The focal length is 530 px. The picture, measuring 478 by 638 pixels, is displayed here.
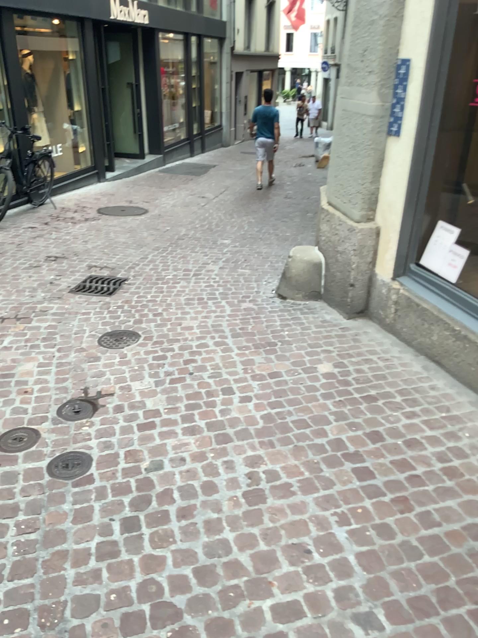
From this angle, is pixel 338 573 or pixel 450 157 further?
pixel 450 157

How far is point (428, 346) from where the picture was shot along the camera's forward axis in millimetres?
3258

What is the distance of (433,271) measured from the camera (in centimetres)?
336

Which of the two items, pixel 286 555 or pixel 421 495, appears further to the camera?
pixel 421 495

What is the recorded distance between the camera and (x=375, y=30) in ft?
10.7

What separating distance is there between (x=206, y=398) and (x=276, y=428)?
1.54ft

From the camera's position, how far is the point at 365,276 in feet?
12.6

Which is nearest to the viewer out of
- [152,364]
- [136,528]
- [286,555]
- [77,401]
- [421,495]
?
[286,555]

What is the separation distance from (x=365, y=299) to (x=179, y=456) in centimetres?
204

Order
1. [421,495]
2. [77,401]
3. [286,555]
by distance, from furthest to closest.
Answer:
[77,401] → [421,495] → [286,555]

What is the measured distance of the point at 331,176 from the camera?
13.3 ft

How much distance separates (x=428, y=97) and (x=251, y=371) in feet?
6.39

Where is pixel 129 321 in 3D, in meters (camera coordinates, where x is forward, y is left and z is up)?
(3.98, 0.82, -0.07)

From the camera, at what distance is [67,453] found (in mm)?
2512

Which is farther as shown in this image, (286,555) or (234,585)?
(286,555)

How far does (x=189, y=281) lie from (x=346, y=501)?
2.95m

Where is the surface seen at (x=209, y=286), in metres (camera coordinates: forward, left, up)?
(4.68, 0.26, 0.23)

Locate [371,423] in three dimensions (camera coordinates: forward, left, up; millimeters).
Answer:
(2705, -683, -573)

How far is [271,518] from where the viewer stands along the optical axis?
211 centimetres

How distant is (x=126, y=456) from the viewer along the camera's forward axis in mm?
2492

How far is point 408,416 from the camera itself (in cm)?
276

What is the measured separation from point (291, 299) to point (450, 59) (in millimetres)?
2015

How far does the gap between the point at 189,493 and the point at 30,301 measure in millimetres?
2726
